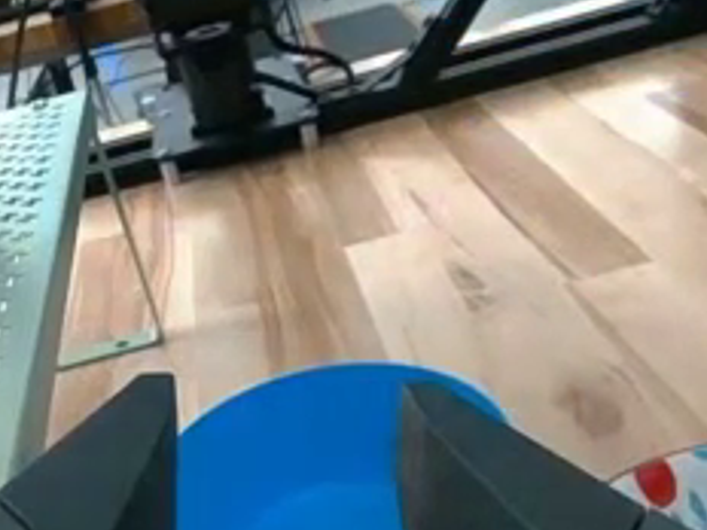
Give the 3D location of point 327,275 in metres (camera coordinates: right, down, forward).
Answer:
(-0.016, 0.006, 0.554)

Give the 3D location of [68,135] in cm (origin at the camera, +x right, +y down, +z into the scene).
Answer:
(-12.3, -5.6, 41.2)

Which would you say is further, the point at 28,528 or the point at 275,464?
the point at 275,464

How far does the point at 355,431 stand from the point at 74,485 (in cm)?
30.5

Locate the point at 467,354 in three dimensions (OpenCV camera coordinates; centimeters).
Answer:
(4.9, 4.0, 45.1)

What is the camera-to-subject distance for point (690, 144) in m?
0.612

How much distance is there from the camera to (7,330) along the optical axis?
0.816 ft

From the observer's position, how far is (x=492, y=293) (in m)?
0.499

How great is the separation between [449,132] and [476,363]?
1.008 ft

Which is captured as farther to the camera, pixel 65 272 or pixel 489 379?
pixel 489 379

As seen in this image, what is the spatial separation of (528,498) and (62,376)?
1.524 ft

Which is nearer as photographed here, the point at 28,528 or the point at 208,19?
the point at 28,528

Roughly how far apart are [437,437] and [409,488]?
0.012 m

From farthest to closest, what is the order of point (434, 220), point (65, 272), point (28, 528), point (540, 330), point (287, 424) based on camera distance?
point (434, 220), point (540, 330), point (287, 424), point (65, 272), point (28, 528)

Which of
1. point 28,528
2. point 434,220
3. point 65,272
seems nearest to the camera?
point 28,528

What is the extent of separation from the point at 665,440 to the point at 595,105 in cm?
37.8

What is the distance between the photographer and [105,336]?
1.781ft

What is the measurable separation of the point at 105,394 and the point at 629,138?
36.3 centimetres

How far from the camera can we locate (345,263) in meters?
0.561

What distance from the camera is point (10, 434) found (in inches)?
7.90

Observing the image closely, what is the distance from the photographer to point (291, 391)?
0.371 meters

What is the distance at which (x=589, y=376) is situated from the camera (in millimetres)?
419

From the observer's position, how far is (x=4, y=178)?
1.239 ft
